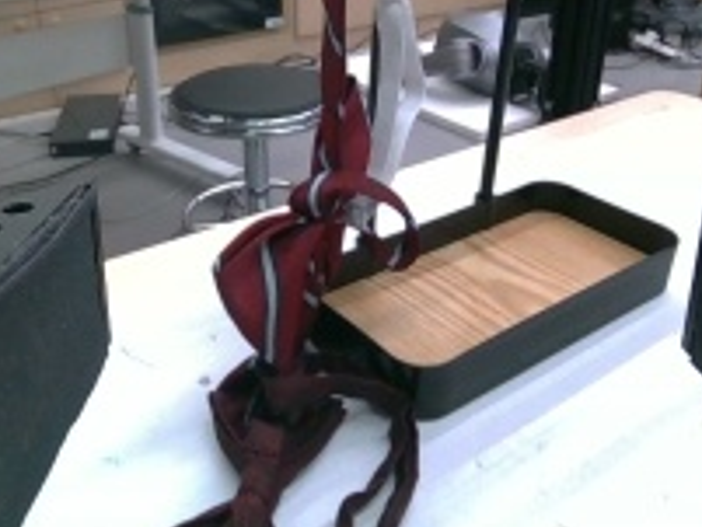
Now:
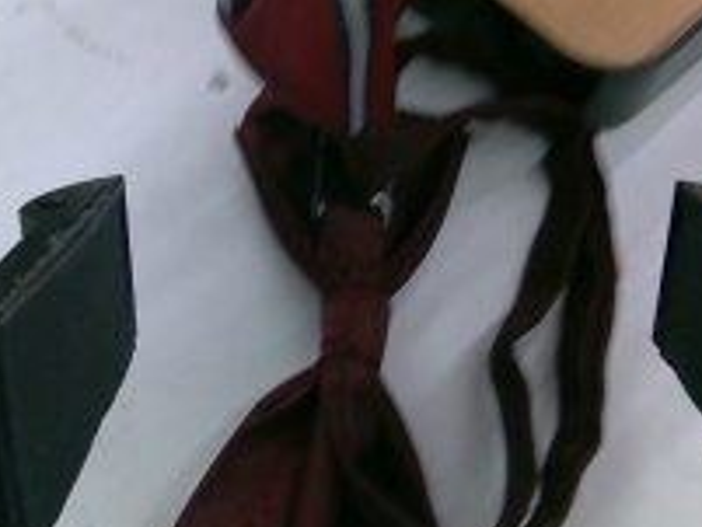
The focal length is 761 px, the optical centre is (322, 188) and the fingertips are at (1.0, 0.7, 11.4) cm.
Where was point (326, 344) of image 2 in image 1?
[240, 490]
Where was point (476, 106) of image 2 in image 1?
[343, 381]
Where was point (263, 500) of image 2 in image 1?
out of view
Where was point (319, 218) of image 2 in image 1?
[247, 426]
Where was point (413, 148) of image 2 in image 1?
[306, 393]
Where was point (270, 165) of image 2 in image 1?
[226, 411]
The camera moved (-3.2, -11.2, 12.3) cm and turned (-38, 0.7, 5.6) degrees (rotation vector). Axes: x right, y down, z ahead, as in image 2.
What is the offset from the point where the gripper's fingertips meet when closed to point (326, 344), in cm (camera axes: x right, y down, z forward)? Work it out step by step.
In image 1: (240, 490)
Lens distortion: small
Corrected for the turn = (240, 490) rotated by (38, -0.7, -5.6) degrees = (237, -27)
Parallax in y = -27 - 344 = -371 px
Pixels from centre = -27 - 188 = -215 px
Depth = (focal length * move down - pixels from centre * move ahead) / parallax = (761 * (-11.2) - (-215) * 12.3) / (-371) = (-8523.2 - (-2644.5)) / (-371) = -5878.7 / (-371) = 15.8 cm
Right of the camera = (x - centre x) * depth / focal length = (326 - 322) * 15.8 / 761 = 0.1 cm
Down from the camera = (y - centre y) * depth / focal length = (344 - 188) * 15.8 / 761 = 3.2 cm
From the fingertips = (right, down, depth) - fingertips = (0.1, 3.2, 15.8) - (1.0, 0.7, 11.4) = (-0.9, 2.5, 4.4) cm
Would the fingertips close on that exact spot? no
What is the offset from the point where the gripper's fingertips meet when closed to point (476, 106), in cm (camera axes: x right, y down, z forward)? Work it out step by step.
In image 1: (343, 381)
Lens distortion: small
Corrected for the turn = (343, 381) rotated by (38, -0.7, -5.6) degrees = (328, -149)
Parallax in y = -149 - 106 = -255 px
Pixels from centre = -149 - 188 = -337 px
Depth = (focal length * move down - pixels from centre * move ahead) / parallax = (761 * (-11.2) - (-337) * 12.3) / (-255) = (-8523.2 - (-4145.1)) / (-255) = -4378.1 / (-255) = 17.2 cm
Right of the camera = (x - centre x) * depth / focal length = (476 - 322) * 17.2 / 761 = 3.5 cm
Down from the camera = (y - centre y) * depth / focal length = (106 - 188) * 17.2 / 761 = -1.9 cm
From the fingertips = (right, down, depth) - fingertips = (3.5, -1.9, 17.2) - (1.0, 0.7, 11.4) = (2.5, -2.6, 5.8) cm
Would the fingertips close on that exact spot? no
